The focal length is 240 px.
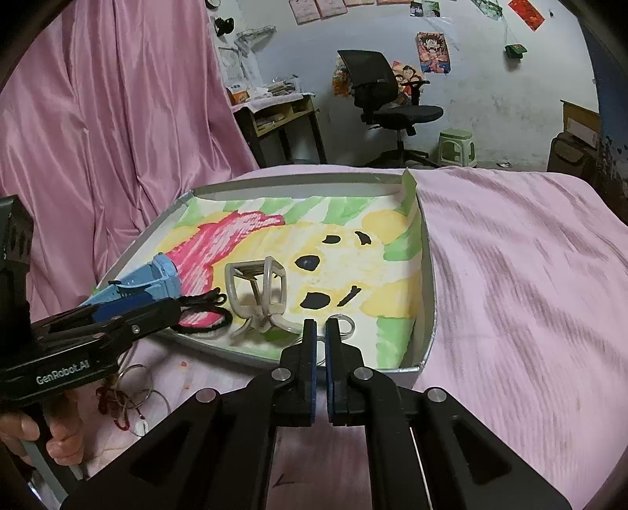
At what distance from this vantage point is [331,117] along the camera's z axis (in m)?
1.660

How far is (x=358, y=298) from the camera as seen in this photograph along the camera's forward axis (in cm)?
18.1

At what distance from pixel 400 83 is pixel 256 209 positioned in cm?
177.8

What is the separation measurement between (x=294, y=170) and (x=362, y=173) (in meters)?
0.185

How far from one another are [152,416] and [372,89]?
1.573 meters

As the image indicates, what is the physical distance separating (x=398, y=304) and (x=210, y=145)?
2.972ft

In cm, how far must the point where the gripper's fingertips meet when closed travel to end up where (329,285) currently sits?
7.0

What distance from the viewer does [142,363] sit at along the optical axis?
15.5cm

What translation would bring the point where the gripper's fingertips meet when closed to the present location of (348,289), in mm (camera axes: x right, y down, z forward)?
(25, -16, 61)

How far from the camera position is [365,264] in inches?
8.18

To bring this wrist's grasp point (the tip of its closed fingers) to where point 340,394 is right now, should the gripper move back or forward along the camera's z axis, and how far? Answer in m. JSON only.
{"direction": "back", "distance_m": 0.058}

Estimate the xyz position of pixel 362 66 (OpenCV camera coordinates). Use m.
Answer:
(0.301, -1.283, 1.155)

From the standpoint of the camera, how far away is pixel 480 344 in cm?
13.2

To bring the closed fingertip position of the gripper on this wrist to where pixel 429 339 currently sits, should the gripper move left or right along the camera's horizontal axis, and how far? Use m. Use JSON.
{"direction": "right", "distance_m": 0.059}

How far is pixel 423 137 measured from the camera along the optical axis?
158.1 centimetres

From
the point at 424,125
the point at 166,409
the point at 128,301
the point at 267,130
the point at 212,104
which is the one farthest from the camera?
the point at 424,125

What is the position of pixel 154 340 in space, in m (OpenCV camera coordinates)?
(-0.145, 0.069, 0.174)

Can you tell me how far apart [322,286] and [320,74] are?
6.300 feet

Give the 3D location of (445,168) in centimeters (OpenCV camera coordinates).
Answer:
(24.6, -18.1, 38.5)

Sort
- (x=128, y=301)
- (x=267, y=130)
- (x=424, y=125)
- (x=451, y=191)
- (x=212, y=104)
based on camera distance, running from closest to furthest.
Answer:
(x=128, y=301) < (x=451, y=191) < (x=212, y=104) < (x=267, y=130) < (x=424, y=125)

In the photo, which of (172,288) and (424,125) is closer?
(172,288)

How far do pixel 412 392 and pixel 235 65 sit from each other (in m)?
1.894

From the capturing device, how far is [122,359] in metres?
0.157

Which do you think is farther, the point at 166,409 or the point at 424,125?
the point at 424,125

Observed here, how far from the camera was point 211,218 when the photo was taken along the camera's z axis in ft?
1.064

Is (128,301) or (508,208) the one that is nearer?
(128,301)

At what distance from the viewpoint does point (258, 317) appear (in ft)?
0.480
